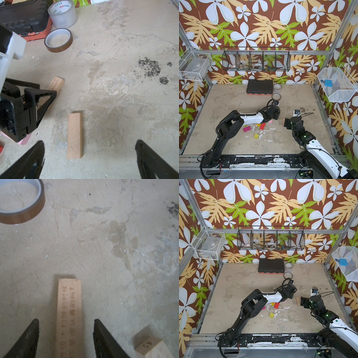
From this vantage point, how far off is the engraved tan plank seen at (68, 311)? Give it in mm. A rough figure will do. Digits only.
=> 104
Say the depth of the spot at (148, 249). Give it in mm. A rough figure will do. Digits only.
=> 173
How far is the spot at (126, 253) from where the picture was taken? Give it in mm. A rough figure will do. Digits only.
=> 161
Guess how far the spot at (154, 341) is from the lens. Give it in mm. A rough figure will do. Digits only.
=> 123
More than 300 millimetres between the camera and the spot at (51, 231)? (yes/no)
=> no
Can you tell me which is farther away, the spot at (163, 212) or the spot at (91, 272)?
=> spot at (163, 212)
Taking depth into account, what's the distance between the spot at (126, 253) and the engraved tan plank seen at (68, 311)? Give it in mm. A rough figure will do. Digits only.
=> 108
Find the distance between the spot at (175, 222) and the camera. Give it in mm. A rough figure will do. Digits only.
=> 204
